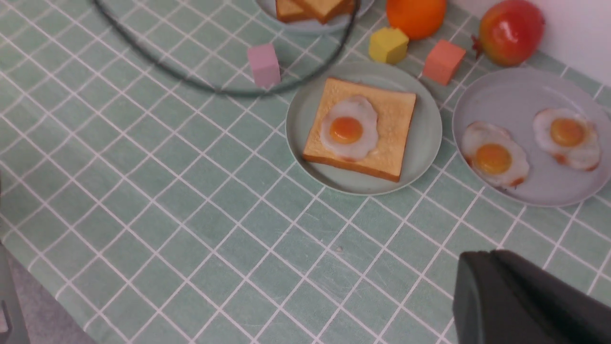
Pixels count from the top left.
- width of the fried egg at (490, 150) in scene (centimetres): 9.1
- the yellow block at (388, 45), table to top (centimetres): 3.6
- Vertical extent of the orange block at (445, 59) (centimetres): 3.5
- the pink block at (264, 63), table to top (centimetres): 3.9
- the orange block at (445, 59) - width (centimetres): 4.0
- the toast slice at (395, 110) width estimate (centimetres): 10.7
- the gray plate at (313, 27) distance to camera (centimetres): 59.4
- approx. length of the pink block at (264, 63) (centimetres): 5.2
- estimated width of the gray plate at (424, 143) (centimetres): 18.8
